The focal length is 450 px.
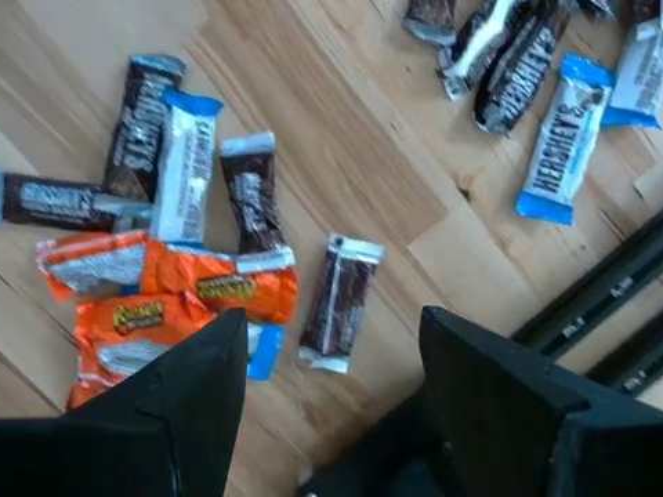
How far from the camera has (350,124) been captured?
0.259 meters

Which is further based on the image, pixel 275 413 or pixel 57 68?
pixel 275 413

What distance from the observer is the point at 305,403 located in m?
0.278

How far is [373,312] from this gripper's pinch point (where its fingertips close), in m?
0.170

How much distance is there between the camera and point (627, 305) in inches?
11.80

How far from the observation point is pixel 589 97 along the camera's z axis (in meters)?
0.269

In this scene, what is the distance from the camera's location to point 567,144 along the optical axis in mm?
270

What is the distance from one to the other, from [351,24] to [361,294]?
153 mm

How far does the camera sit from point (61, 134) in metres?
0.235

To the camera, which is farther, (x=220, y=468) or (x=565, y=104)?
(x=565, y=104)

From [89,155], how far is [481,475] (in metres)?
0.243

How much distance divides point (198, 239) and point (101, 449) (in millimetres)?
212

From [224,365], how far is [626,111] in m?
0.288

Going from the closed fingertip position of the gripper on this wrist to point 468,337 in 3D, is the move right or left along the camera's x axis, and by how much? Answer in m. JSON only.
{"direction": "right", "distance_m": 0.024}

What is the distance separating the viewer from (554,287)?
293 mm

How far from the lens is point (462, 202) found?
0.276 m

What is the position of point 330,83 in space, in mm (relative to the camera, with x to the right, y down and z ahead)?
(-1, -93, 254)

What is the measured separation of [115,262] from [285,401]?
130 millimetres

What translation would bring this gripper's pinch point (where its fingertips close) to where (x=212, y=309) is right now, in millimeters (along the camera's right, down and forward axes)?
(-68, 14, 131)

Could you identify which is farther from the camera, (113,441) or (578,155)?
(578,155)

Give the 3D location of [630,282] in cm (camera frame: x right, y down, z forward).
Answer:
(17.7, 2.0, 27.8)

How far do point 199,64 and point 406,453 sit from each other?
0.813 feet

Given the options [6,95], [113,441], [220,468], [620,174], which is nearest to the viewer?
[113,441]

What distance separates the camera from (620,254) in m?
0.288

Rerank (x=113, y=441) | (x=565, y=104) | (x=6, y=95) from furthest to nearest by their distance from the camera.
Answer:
(x=565, y=104) > (x=6, y=95) > (x=113, y=441)

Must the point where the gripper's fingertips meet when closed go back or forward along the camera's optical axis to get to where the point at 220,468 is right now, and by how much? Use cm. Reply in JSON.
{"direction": "back", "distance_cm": 2.9}

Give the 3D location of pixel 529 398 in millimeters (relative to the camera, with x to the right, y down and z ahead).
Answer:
(29, 22, 67)
